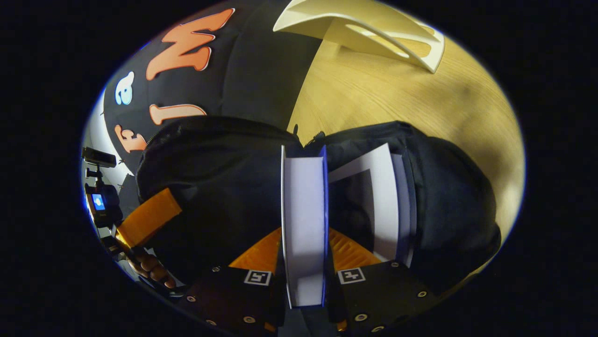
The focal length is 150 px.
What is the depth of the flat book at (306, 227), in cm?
11.2
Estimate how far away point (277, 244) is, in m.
0.106
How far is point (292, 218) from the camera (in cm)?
10.9
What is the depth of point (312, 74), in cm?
41.1
